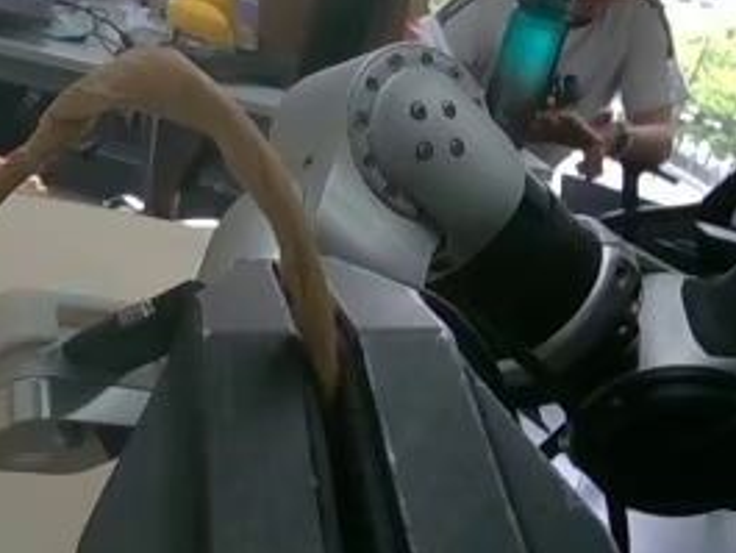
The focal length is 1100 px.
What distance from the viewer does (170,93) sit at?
0.266 feet

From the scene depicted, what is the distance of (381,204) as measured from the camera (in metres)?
0.34

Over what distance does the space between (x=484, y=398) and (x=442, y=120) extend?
27.5cm

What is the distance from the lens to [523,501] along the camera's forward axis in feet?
0.23

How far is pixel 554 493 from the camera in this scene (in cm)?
7.2

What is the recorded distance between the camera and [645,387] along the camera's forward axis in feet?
1.25

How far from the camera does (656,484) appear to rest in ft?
1.30

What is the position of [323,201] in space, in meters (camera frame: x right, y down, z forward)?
(-0.014, -0.022, 0.326)

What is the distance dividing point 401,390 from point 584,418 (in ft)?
1.08

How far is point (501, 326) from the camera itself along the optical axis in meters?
0.38

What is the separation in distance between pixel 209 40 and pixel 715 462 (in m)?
1.17

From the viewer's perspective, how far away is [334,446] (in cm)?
7.4

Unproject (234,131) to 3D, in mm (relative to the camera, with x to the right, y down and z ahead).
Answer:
(-10, -10, 79)

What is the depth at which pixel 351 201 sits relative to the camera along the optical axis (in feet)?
1.09

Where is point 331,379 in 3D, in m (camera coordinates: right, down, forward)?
(-0.003, 0.007, 0.076)

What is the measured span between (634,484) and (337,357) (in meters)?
0.34
